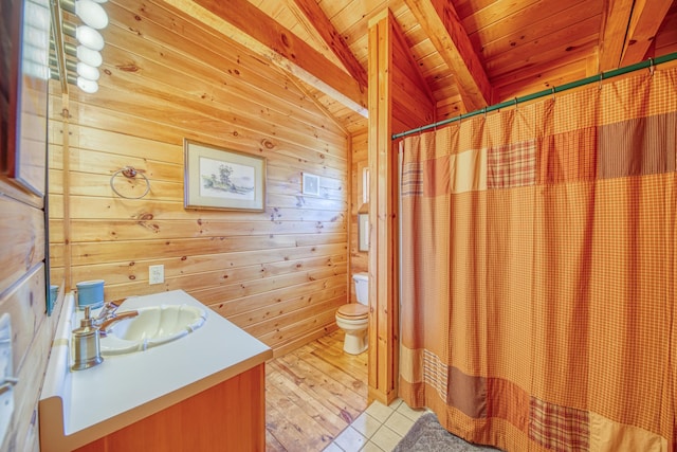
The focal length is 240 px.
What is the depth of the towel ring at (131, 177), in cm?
143.8
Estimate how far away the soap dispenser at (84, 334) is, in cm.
75.0
